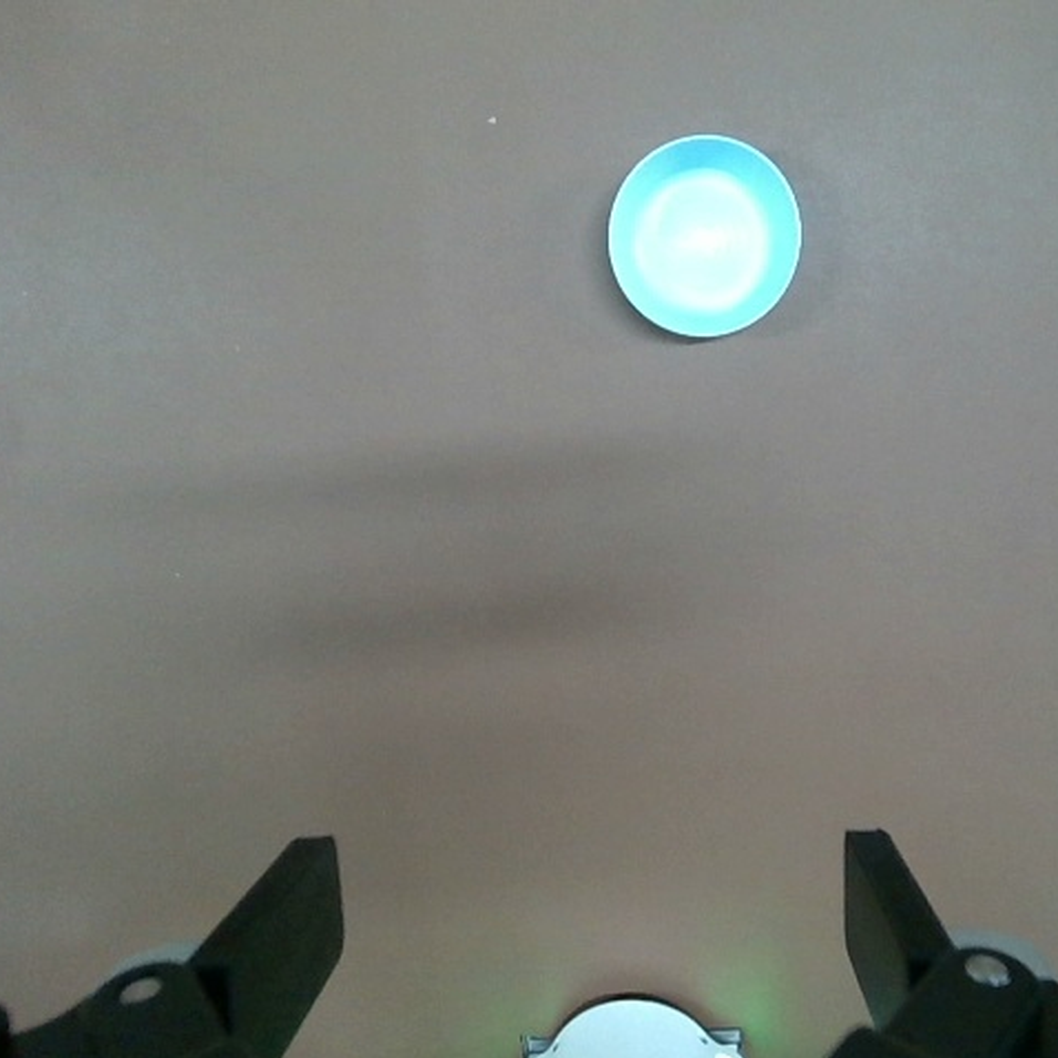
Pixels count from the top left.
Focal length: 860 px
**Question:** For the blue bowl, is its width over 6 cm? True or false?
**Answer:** true

